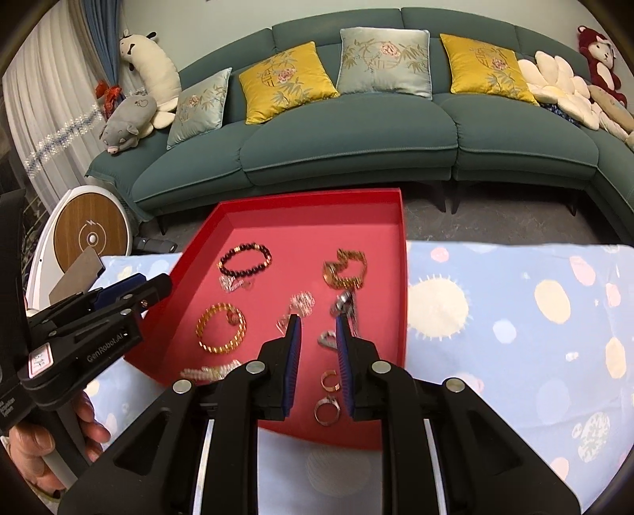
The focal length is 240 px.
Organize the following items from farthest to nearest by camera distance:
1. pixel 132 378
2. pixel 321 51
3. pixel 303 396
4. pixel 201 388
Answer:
1. pixel 321 51
2. pixel 132 378
3. pixel 303 396
4. pixel 201 388

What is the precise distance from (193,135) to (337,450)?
4.429ft

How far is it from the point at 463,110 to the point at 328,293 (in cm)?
77.4

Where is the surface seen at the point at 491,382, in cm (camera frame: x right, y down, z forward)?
(13.4, 9.7, 13.4)

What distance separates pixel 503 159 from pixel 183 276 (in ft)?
2.74

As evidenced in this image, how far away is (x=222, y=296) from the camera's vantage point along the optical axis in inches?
10.35

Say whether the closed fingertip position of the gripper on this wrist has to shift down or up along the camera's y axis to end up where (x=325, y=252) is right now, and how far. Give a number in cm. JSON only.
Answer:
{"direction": "up", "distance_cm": 4.2}

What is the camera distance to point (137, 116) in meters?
0.86

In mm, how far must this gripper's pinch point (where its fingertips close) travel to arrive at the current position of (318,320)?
90

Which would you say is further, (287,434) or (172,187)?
(172,187)

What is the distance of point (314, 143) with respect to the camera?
2.215 feet

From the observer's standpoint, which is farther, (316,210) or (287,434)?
(316,210)

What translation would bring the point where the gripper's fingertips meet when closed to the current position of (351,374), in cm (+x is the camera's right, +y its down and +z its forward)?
(1.1, 0.5, -5.0)

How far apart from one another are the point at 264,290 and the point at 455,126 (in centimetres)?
70.0

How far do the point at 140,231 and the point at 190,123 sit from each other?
2.582ft

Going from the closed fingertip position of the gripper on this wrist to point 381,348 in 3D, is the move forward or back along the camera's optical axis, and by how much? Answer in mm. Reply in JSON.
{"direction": "forward", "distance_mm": 54}

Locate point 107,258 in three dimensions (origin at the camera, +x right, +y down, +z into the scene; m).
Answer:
(-0.503, 0.004, 0.425)

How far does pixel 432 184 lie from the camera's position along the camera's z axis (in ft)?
2.60

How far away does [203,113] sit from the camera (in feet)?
3.19

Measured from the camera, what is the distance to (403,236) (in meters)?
0.20

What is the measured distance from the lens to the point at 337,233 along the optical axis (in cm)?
29.1

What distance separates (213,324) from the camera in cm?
23.7

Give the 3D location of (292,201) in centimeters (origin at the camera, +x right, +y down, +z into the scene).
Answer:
(-3.0, -6.7, 29.0)

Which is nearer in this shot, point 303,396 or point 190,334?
point 303,396

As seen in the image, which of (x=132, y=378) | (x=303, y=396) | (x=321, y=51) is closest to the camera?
(x=303, y=396)

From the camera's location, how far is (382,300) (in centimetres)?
21.5

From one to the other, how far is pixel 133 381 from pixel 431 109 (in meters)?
0.96
